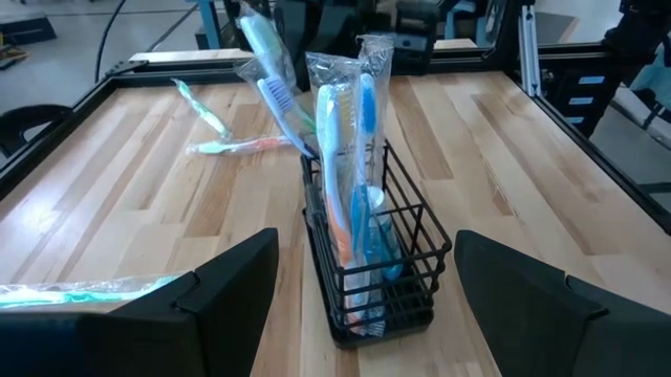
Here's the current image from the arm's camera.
The horizontal offset in the image from the tool tip to the toothbrush at pixel [278, 97] is 4.9 cm to the left.
Seen from the hand camera, aiming at the toothbrush at pixel [278, 97] calls for a shift up.
Looking down the gripper's axis, the fingertips are behind the toothbrush at pixel [278, 97] by 12.7 cm.
